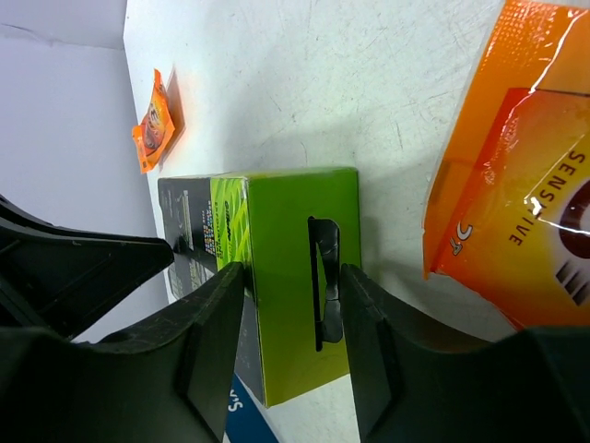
Would shifting the gripper slightly leftward, as seen by the camera, bring it nearer to the orange packet at (x=152, y=134)? Format: JSON
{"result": "yes"}
If the image were mistakenly rotated 180 degrees, which side of centre would the orange packet at (x=152, y=134) land on, left or right? Format: JSON
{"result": "right"}
